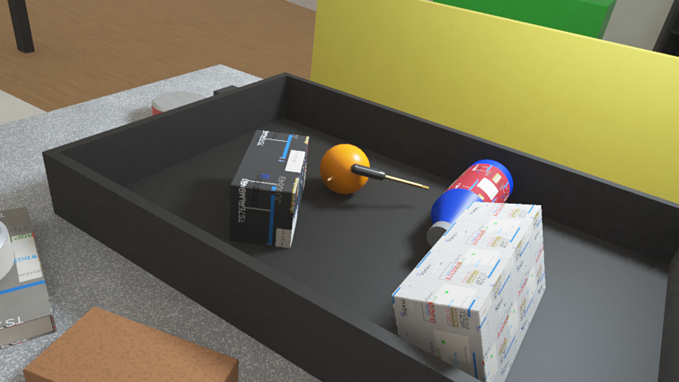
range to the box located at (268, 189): 51 centimetres
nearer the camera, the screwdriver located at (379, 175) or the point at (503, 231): The point at (503, 231)
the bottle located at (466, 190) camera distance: 57 centimetres
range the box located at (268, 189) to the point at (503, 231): 23 centimetres
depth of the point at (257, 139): 60 centimetres
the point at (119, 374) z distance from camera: 36 centimetres
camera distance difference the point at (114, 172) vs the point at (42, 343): 18 centimetres
